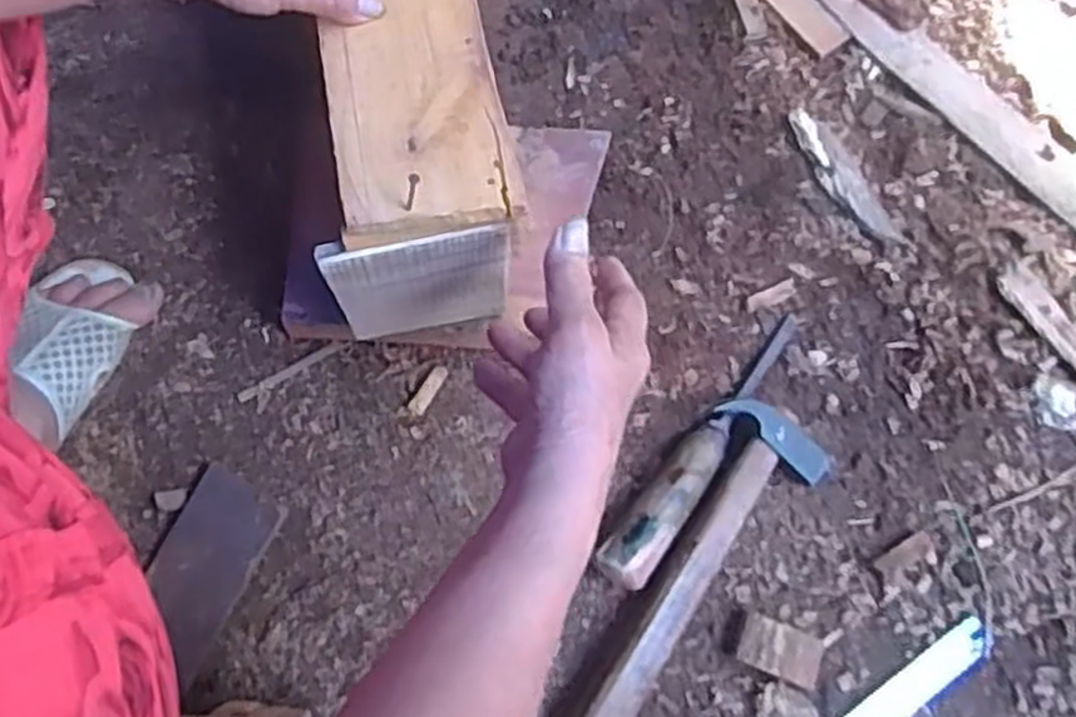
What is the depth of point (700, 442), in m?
0.582
